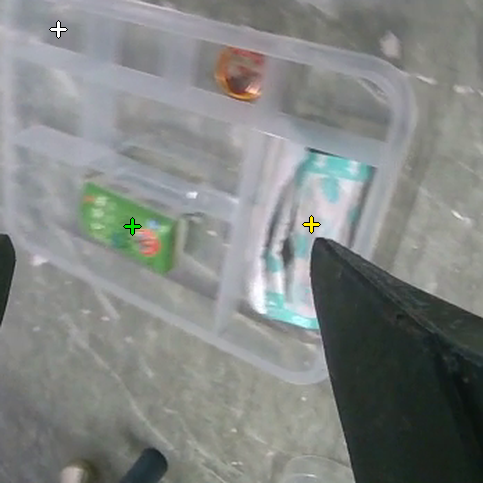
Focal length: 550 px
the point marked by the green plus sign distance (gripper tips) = 13.4 cm
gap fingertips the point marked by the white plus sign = 19.0 cm
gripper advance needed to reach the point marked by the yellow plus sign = 6.1 cm
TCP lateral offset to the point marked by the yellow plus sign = right 5.6 cm
